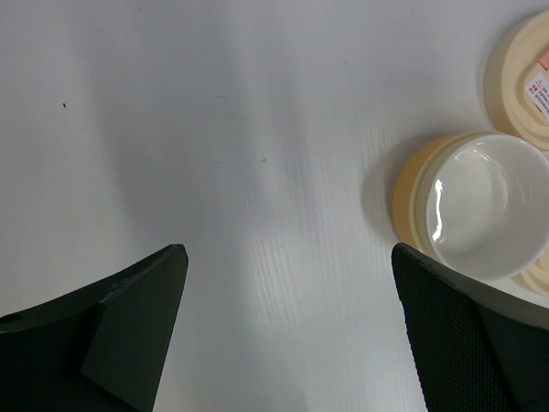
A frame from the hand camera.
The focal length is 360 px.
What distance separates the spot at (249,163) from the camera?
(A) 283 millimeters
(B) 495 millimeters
(A)
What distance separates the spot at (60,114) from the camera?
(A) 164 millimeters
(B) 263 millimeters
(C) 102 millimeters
(B)
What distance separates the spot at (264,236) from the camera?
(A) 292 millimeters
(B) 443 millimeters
(A)
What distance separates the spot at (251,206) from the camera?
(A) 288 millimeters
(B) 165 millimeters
(A)
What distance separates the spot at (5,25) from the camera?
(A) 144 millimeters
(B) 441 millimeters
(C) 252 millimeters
(C)
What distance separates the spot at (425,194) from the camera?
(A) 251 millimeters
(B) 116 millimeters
(A)
